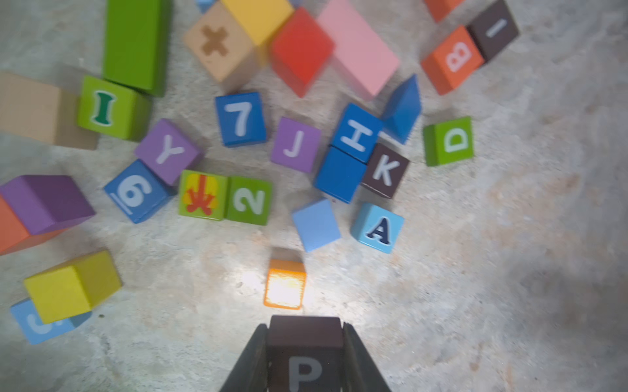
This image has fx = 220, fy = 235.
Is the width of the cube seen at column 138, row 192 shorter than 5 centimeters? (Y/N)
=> Y
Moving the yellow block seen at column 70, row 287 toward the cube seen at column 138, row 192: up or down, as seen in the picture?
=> Up
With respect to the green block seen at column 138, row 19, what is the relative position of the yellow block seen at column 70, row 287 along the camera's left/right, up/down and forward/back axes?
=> Left 4.4 centimeters, down 14.9 centimeters, forward 0.3 centimeters
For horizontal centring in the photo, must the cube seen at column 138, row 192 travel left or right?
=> Right
